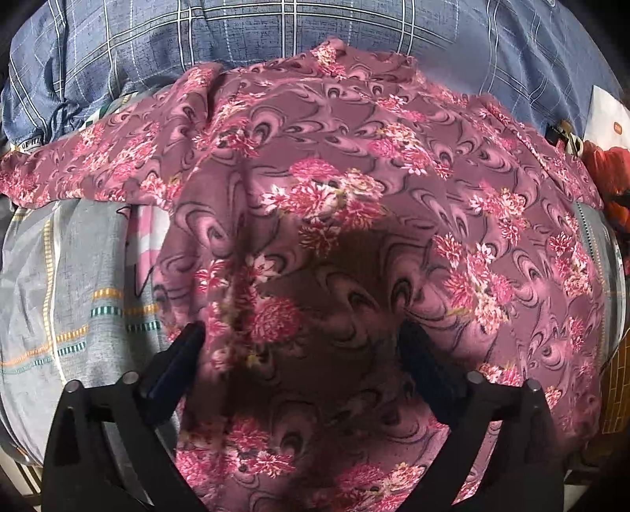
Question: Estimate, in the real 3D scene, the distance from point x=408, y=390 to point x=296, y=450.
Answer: 2.1 in

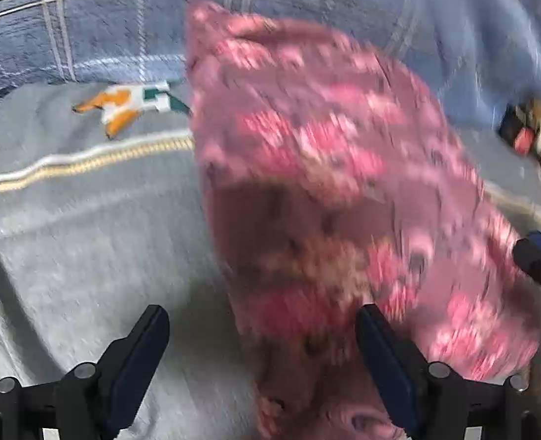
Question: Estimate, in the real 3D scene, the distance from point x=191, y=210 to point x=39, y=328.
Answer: 4.7 in

